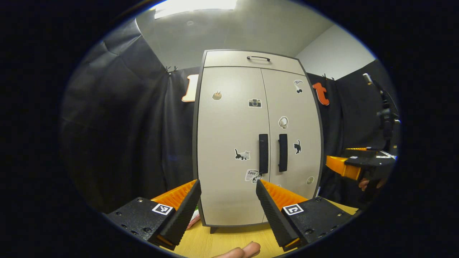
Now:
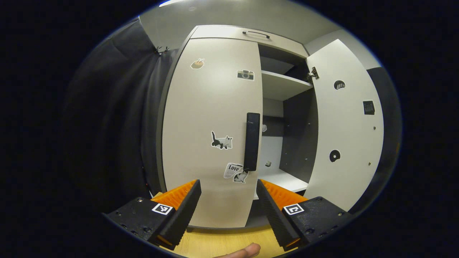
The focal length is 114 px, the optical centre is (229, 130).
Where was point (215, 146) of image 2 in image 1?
[238, 158]
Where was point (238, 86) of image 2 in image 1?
[250, 113]
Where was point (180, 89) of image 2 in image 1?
[207, 117]
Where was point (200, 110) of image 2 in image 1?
[225, 133]
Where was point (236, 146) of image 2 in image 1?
[252, 158]
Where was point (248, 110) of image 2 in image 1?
[259, 132]
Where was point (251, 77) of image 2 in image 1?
[259, 105]
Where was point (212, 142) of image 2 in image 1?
[235, 156]
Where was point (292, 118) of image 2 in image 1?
hidden
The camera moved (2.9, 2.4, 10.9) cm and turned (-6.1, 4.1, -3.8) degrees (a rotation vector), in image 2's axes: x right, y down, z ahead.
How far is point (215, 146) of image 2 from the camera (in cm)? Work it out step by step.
In image 1: (238, 158)
Lens distortion: small
With the camera's turn undone = (238, 158) rotated by (6.1, -4.1, 3.8) degrees = (228, 146)
Parallax in x = 228 - 215 = 13 px
Pixels from centre = 228 - 229 = -1 px
Depth = (focal length * move right - pixels from centre * move ahead) / parallax = (114 * 2.9 - (-1) * 10.9) / 13 = (330.6 - (-10.9)) / 13 = 341.5 / 13 = 26.3 cm
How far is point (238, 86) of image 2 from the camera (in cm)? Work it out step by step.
In image 1: (250, 113)
Lens distortion: too large to triangulate
Depth ≈ 27.3 cm
